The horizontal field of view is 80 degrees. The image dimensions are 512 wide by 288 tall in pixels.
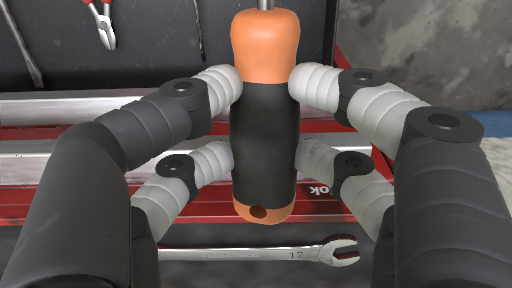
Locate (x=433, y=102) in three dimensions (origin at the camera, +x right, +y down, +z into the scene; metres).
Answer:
(0.717, -0.168, 1.244)

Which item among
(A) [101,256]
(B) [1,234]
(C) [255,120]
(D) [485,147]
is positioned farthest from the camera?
(D) [485,147]

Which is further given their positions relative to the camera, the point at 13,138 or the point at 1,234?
the point at 13,138

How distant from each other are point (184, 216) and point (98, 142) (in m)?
0.175

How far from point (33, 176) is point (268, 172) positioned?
0.251m

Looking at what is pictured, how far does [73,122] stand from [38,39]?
0.825 ft

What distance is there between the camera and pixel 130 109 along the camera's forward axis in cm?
8.9

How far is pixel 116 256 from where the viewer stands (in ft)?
0.174

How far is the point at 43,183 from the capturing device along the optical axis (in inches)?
2.53

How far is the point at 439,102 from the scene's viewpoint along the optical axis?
1.243 metres

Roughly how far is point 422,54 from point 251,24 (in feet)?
4.041

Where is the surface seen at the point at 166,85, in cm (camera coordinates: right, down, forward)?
(-3.0, -2.0, 10.3)

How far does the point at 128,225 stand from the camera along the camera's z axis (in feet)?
0.210

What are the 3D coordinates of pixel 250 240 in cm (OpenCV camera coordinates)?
(-0.5, 8.5, 27.1)

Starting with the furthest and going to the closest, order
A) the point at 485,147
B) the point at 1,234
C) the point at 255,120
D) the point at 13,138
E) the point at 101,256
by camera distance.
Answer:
1. the point at 485,147
2. the point at 13,138
3. the point at 1,234
4. the point at 255,120
5. the point at 101,256

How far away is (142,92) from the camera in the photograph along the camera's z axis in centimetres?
35.8

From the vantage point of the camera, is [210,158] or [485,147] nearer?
[210,158]

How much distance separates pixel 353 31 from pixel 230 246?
1027 millimetres

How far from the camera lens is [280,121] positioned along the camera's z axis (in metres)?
0.123

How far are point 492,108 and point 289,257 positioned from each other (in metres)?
1.375

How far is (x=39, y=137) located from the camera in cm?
35.1

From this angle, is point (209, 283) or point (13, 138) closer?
point (209, 283)

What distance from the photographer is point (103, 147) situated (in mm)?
79
